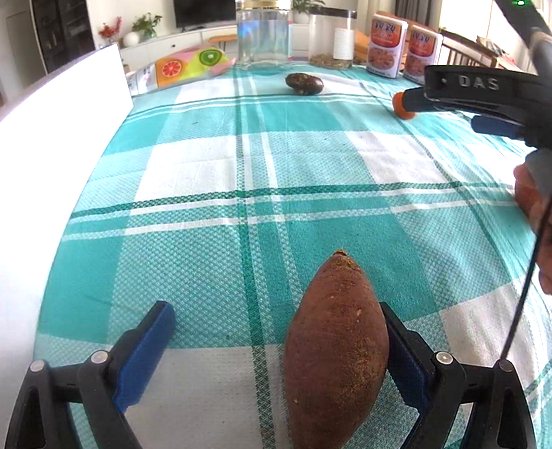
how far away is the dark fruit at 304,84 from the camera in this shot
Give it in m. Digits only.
0.261
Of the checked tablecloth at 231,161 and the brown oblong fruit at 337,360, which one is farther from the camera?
checked tablecloth
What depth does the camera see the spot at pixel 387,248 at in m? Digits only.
0.136
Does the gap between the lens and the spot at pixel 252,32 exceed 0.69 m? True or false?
False.
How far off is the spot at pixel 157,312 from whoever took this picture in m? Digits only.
0.094
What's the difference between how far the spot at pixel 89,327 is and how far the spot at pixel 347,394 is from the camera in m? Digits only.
0.037
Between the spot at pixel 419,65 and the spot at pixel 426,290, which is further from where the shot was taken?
spot at pixel 419,65
